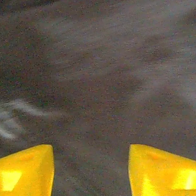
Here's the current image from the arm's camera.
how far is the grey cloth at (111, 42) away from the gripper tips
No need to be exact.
5 centimetres
